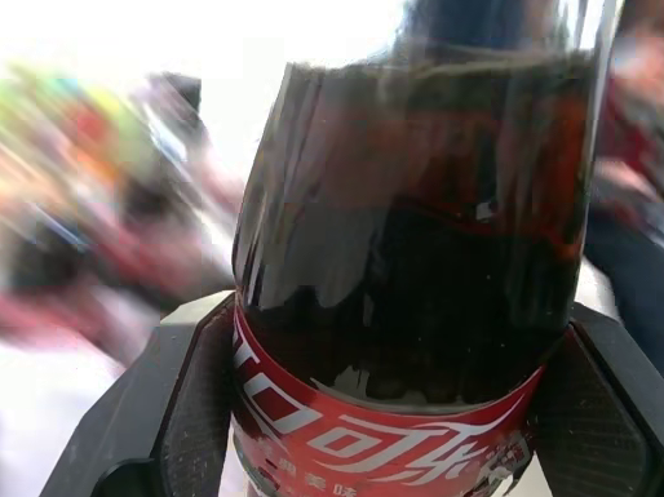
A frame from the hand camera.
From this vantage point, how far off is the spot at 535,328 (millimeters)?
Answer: 67 millimeters
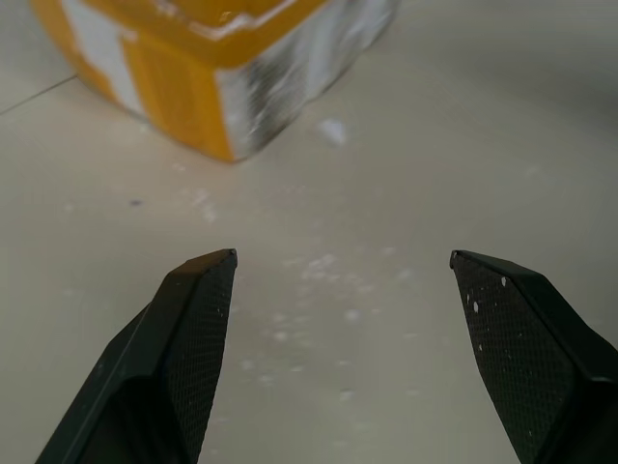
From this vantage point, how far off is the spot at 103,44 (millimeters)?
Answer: 207 millimeters
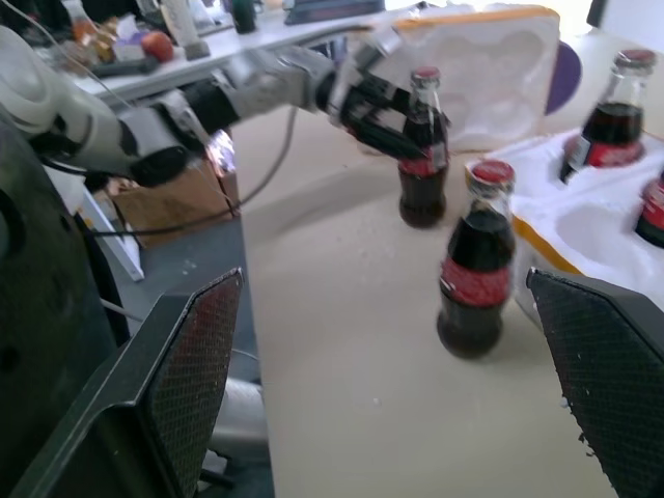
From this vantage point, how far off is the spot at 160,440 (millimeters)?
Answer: 61 millimeters
